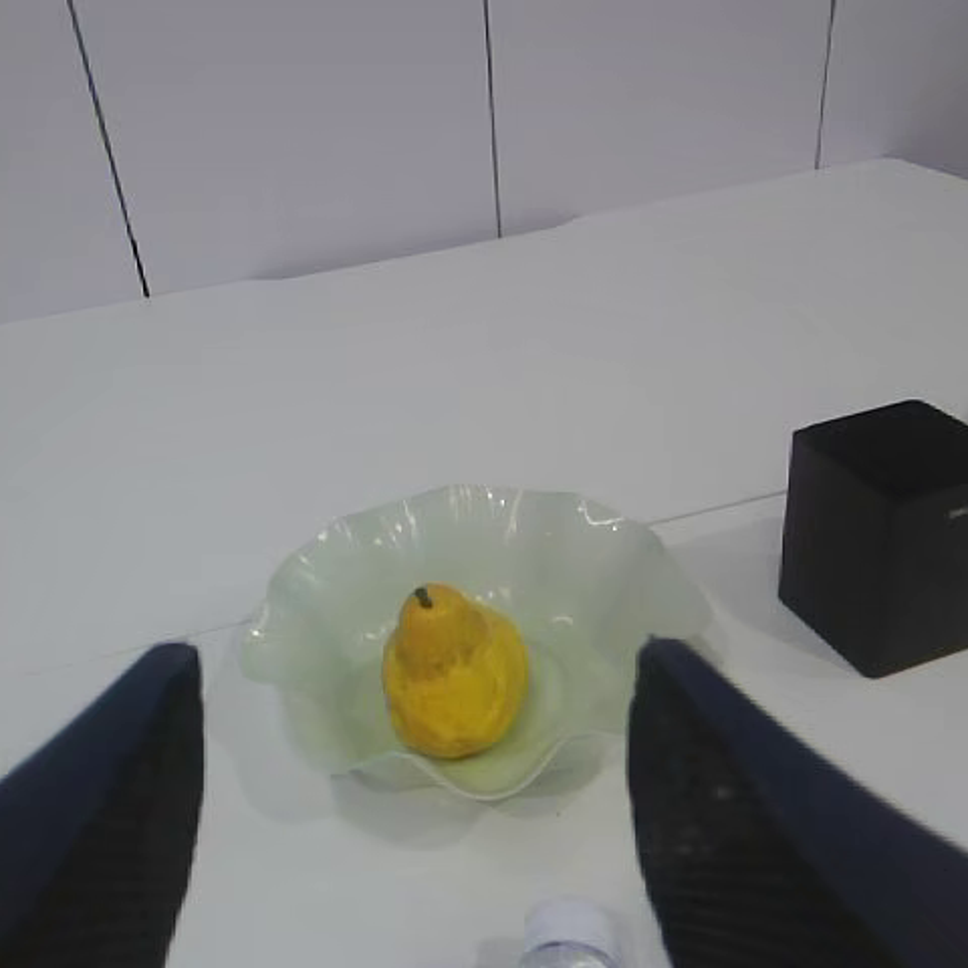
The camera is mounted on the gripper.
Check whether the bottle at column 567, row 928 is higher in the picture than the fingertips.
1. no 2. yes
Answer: 1. no
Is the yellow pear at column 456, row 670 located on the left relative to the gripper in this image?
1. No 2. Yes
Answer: 1. No
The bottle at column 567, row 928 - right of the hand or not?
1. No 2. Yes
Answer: 2. Yes
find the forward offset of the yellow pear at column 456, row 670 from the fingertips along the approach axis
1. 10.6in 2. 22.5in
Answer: 1. 10.6in
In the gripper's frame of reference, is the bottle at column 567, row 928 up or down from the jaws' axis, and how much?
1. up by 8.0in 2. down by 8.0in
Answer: 2. down by 8.0in
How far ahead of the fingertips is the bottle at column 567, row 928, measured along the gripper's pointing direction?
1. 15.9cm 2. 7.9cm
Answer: 1. 15.9cm
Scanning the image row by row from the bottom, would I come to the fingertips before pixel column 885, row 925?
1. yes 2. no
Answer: 2. no
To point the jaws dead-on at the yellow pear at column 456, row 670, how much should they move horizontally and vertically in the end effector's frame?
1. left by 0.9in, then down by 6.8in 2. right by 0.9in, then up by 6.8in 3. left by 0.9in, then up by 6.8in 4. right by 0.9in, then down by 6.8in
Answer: 4. right by 0.9in, then down by 6.8in
